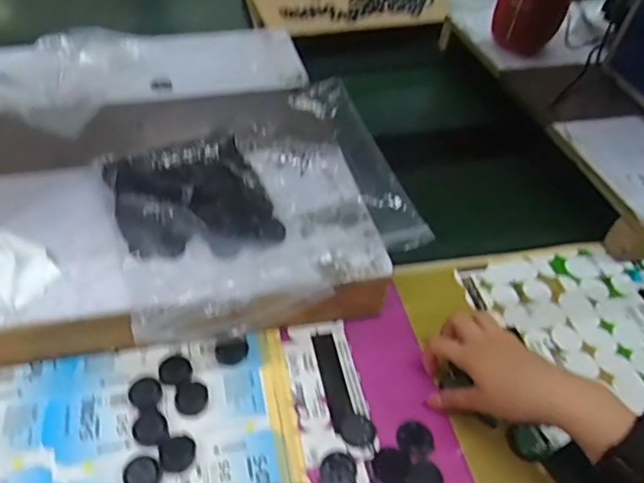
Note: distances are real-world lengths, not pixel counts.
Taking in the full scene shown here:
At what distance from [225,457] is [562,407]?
0.26 metres

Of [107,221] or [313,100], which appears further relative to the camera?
[313,100]

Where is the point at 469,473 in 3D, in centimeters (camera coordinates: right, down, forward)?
(11.7, 18.8, 45.5)

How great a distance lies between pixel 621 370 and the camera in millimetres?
534

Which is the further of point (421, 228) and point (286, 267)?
point (421, 228)

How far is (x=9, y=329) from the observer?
1.387 feet

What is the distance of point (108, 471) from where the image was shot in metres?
0.41

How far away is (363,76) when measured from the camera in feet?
2.88

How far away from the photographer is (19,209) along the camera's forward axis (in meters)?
0.52

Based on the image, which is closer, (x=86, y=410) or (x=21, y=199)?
(x=86, y=410)

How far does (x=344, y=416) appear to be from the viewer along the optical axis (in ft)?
1.54

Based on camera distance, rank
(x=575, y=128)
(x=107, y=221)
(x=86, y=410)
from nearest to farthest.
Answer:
(x=86, y=410)
(x=107, y=221)
(x=575, y=128)

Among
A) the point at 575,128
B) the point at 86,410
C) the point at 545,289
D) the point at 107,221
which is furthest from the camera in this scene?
the point at 575,128

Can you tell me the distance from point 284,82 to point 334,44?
0.21 metres

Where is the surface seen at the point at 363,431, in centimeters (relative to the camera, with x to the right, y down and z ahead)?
(3.2, 16.1, 46.3)

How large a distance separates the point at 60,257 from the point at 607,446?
46.7 cm

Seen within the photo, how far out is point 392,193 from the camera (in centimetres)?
55.2

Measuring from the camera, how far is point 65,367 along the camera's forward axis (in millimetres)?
470

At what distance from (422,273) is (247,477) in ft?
0.91

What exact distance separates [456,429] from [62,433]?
337 mm

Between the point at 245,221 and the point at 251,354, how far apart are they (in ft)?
0.42

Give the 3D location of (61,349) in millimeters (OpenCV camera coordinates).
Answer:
(-239, 99, 459)

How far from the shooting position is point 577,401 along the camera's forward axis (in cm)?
40.6
